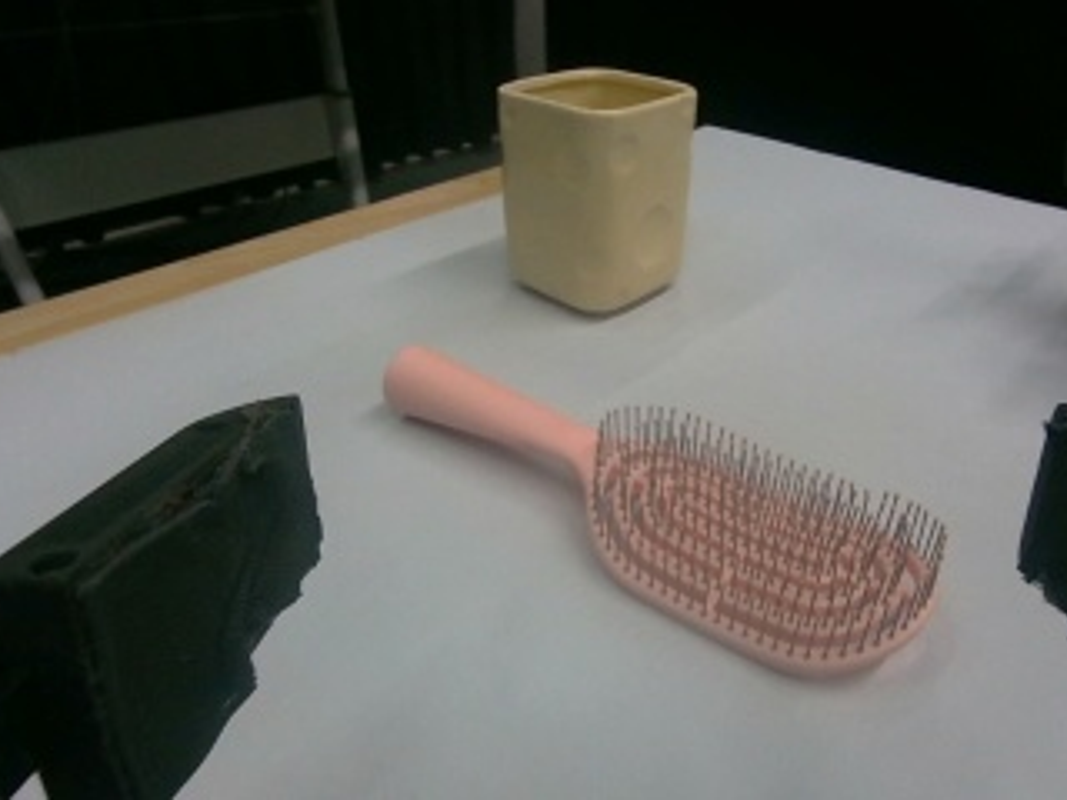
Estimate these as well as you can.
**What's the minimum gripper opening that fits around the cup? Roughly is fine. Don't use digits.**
Ninety-eight millimetres.

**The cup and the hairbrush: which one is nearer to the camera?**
The hairbrush.

